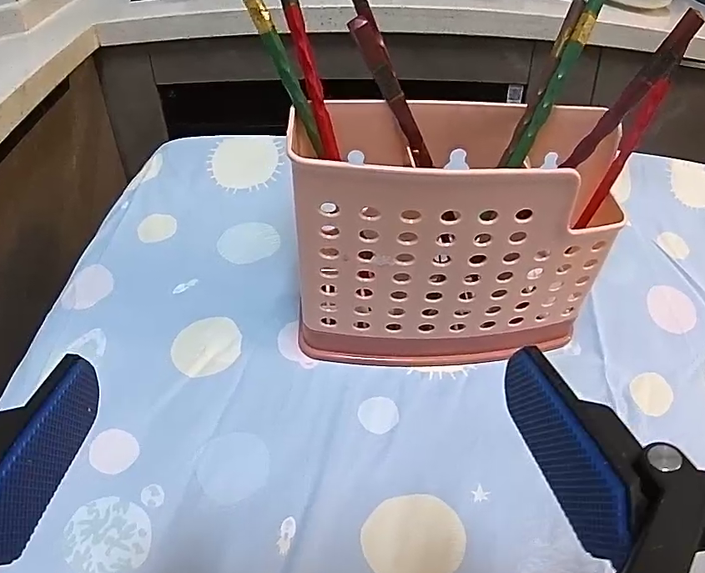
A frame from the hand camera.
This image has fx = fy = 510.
> Next: depth of the spot at pixel <128, 144> minus depth of the spot at pixel <77, 274>. [cm] Return JSON.
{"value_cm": 44.9}
> Between the spot at pixel <571, 299> and the spot at pixel <429, 178>, which is nearer the lens? Return JSON.
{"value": "spot at pixel <429, 178>"}
> What's the camera's distance to the spot at pixel <349, 423>, in cm? Return JSON.
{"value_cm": 29.0}
> Of the spot at pixel <49, 190> and the spot at pixel <470, 528>, which one is farther from the camera? Return JSON.
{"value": "spot at pixel <49, 190>"}
> How far off is the spot at pixel <128, 144> from the spot at pixel <429, 178>, in cm? Return JSON.
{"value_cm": 75.5}
> Checking: how far is the spot at pixel <571, 299> from the spot at pixel <49, 190>, in cm? Return JSON.
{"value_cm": 63.7}
